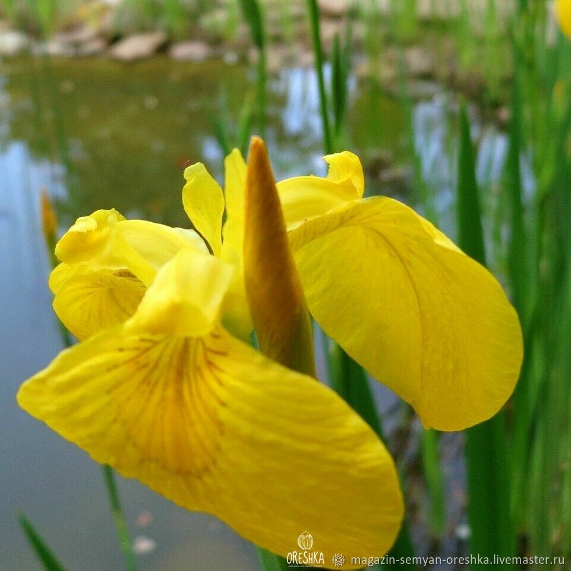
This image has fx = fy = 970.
the yellow iris flower near 246,400 span across: 8.3 cm.
distance camera to the yellow iris flower near 246,400: 15.0 cm.
sensor-to-yellow petal near 226,437 distance: 15.0 cm.
length of the yellow petal near 226,437: 5.9 cm.
